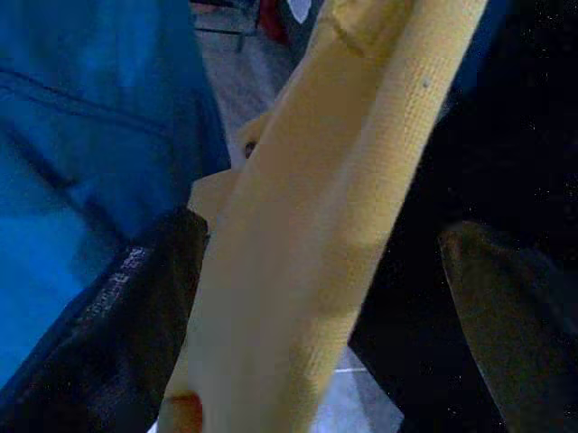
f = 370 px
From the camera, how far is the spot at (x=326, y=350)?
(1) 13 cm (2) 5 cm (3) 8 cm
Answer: 3
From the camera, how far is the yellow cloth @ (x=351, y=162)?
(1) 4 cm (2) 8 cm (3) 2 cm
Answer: 2
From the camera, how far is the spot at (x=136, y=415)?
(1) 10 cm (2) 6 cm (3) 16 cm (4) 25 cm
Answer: 2
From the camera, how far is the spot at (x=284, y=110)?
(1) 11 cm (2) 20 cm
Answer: 1
